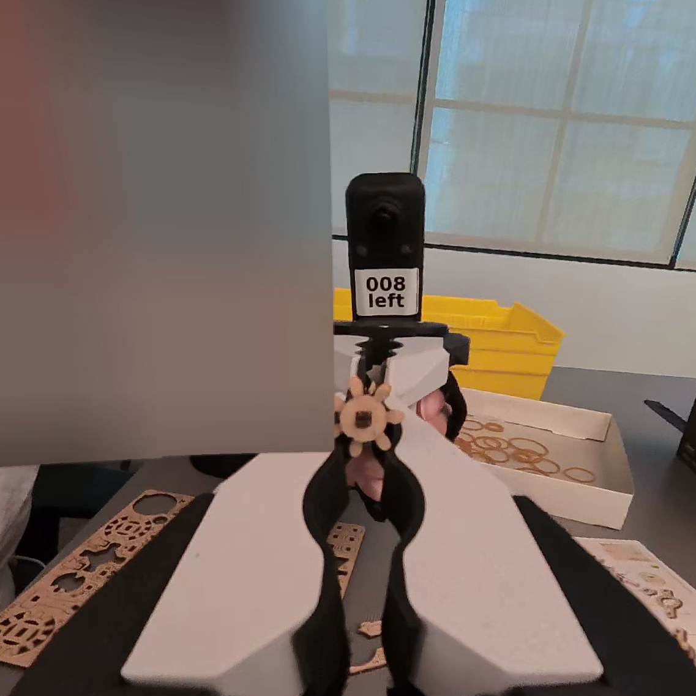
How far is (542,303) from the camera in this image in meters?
2.96

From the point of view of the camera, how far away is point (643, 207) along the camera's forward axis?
9.440 feet

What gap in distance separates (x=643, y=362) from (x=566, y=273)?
0.75m

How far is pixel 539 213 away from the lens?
2.93 meters

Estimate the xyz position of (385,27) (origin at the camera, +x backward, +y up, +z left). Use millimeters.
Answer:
(-2809, 1540, -206)

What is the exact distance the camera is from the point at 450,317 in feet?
2.51

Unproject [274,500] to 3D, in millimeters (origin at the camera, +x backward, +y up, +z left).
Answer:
(-90, -30, 14)

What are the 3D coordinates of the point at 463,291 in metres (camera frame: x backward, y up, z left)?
(-2.973, 0.296, -0.689)

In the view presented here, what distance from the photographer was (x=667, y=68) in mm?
2734

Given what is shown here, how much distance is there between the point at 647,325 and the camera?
294.3cm

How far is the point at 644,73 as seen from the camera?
2.75 meters

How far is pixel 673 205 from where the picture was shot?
2.86 metres

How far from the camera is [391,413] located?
12.0 cm
